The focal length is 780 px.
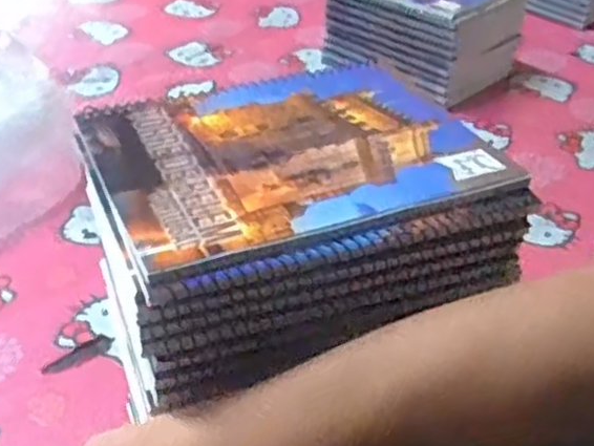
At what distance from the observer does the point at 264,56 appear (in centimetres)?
108.4

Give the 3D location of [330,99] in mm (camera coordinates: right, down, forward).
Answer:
(19, -72, 455)

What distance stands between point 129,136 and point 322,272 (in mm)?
135

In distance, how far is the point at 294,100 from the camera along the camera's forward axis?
44.6cm

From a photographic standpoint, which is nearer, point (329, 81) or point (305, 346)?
point (305, 346)

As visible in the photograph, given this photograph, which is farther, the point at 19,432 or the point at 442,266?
the point at 19,432

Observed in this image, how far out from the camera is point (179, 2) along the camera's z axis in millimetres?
1192

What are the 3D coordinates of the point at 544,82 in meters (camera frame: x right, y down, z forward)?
(0.322, -0.183, 1.026)

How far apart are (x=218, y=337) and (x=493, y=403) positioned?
0.12m

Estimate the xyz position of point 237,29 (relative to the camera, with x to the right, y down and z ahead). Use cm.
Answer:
(-8.8, -28.4, 115.2)

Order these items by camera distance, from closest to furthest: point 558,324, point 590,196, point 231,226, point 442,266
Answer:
point 558,324
point 231,226
point 442,266
point 590,196

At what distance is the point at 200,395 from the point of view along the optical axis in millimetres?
373

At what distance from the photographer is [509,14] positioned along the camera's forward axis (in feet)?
3.26

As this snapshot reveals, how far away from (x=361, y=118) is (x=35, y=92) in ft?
1.33

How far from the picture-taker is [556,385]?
31.6cm

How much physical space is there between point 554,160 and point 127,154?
23.69 inches

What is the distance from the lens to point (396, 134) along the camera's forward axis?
0.42 metres

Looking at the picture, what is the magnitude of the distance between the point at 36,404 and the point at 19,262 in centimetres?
16.4

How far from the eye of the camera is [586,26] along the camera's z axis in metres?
1.22

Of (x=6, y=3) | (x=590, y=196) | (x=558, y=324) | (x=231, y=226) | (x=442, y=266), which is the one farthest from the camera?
(x=6, y=3)

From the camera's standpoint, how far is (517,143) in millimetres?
906

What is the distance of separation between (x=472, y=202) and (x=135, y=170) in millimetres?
167

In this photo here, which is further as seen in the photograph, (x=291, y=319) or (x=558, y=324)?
(x=291, y=319)
